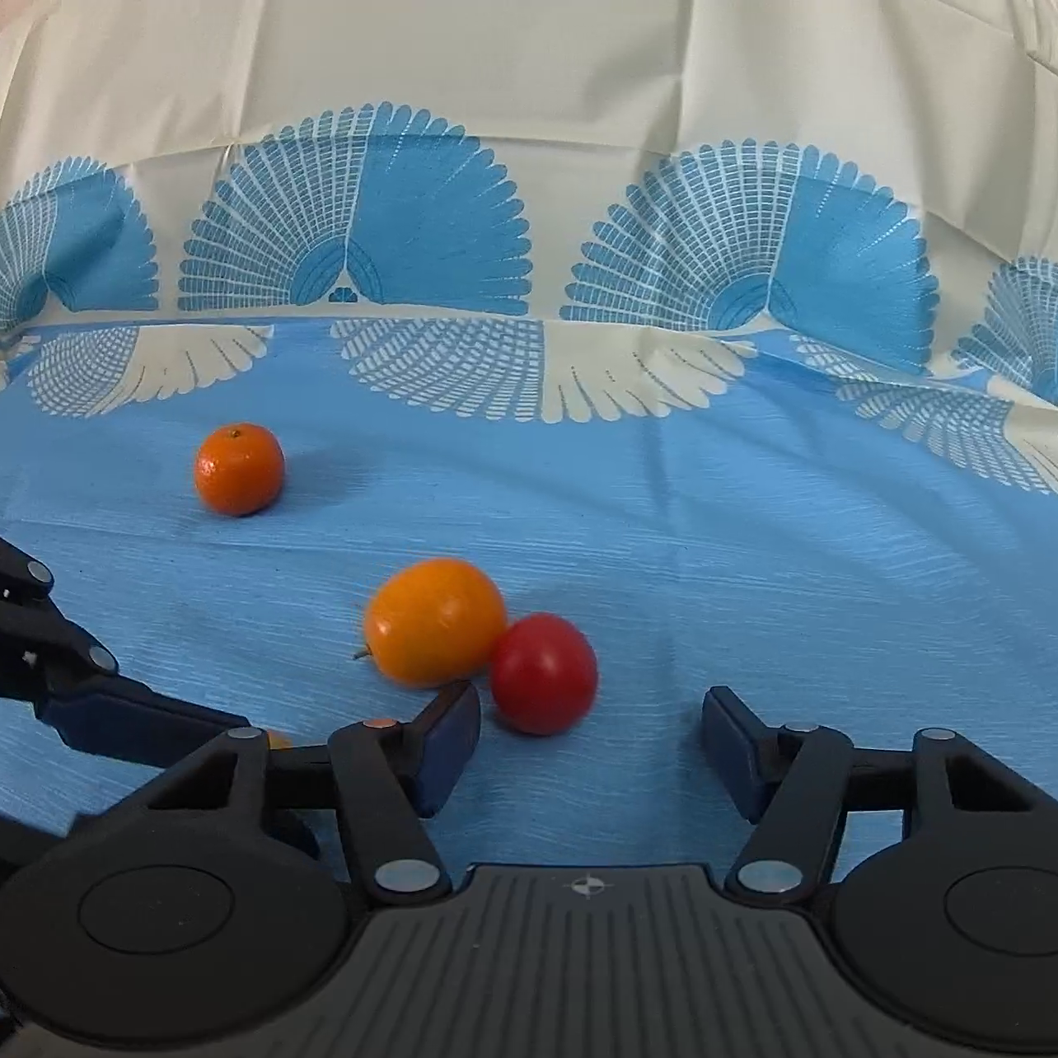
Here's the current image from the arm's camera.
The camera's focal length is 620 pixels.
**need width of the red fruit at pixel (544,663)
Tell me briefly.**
It measures about 2.6cm.

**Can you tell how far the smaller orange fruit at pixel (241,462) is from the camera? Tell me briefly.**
Somewhere near 20.3cm.

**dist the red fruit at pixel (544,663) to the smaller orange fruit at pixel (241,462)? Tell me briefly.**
Best guess: 14.6cm.

